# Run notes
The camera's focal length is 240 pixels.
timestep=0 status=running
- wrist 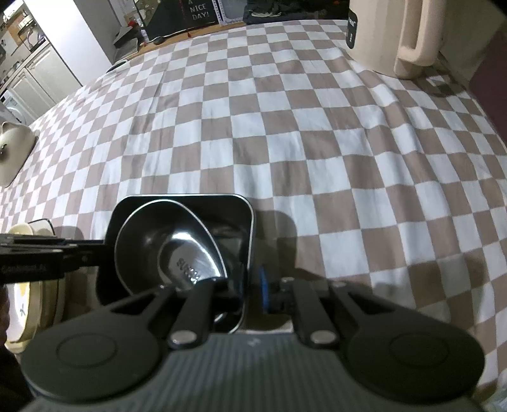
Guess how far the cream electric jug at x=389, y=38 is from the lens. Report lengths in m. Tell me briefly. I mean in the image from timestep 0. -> Roughly 0.218 metres from the viewpoint.
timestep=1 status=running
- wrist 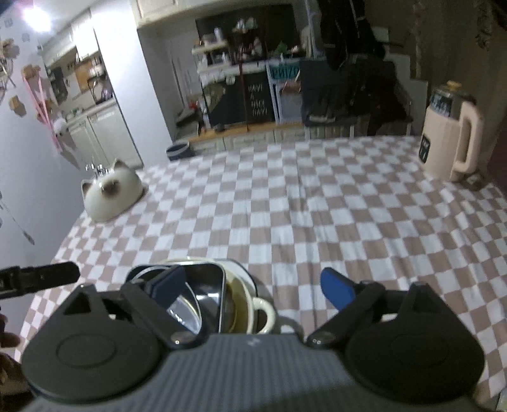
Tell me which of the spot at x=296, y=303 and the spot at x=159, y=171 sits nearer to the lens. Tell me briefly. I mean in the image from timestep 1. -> Closer: the spot at x=296, y=303
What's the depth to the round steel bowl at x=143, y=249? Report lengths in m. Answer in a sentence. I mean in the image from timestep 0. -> The camera is 0.173 metres from the round steel bowl at x=143, y=249.
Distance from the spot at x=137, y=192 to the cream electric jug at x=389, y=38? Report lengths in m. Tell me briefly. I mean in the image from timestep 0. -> Around 0.400 metres, point to point.
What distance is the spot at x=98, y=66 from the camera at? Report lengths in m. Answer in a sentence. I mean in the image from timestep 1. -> I'd estimate 1.694 metres.
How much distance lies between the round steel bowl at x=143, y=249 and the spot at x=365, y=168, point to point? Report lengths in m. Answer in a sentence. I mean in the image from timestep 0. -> My estimate is 0.221 metres.
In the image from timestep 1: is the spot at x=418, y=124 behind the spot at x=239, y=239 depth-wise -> Yes
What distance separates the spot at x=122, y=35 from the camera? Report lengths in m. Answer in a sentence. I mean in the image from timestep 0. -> It's about 1.500 metres away.
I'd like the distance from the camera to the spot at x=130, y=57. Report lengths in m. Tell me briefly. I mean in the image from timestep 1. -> Close to 1.597 metres.
